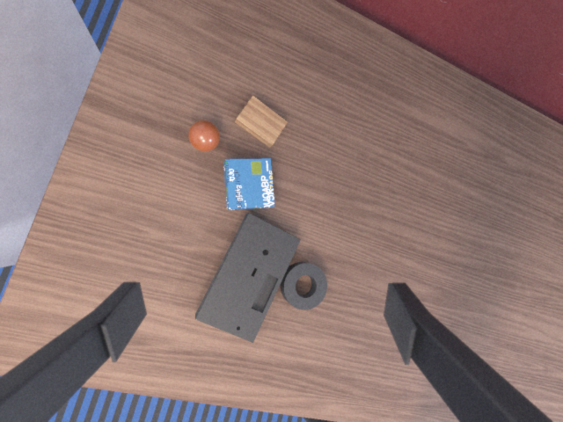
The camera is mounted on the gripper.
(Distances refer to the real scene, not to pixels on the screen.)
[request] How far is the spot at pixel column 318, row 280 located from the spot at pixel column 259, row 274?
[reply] 8.8 cm
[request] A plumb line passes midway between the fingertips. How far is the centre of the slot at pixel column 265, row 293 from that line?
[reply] 8.7 cm
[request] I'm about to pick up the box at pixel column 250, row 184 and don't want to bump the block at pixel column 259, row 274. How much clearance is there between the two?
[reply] 0.6 cm
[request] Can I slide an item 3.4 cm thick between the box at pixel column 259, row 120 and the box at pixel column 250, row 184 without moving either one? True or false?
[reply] False
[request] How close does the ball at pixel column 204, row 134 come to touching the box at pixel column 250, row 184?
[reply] 2.1 cm
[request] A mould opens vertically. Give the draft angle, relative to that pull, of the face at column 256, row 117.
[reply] 90 deg
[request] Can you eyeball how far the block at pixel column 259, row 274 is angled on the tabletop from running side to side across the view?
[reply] 64 deg
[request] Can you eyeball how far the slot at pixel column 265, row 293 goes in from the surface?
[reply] 0.7 cm
